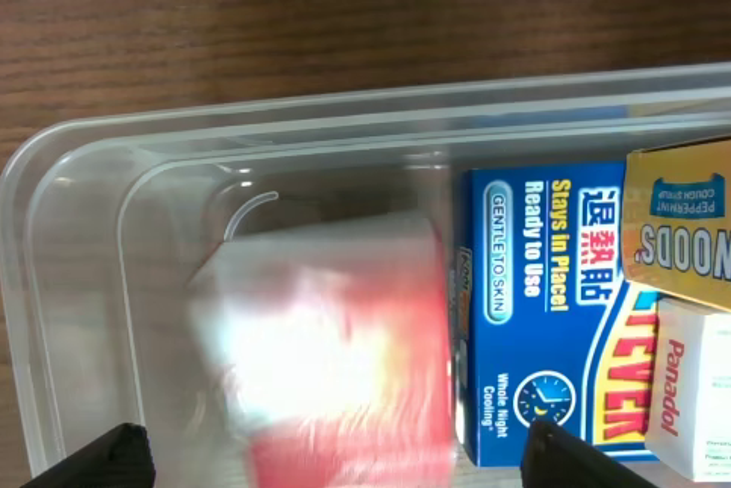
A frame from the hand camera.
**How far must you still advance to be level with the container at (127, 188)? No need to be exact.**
112 mm

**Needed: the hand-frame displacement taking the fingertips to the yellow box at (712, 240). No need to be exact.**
right: 95 mm, then up: 28 mm, then forward: 39 mm

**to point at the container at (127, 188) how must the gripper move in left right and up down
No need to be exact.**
left: 75 mm, then up: 19 mm

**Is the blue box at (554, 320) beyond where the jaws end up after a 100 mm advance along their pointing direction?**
no

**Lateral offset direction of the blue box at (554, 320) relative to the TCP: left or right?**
right

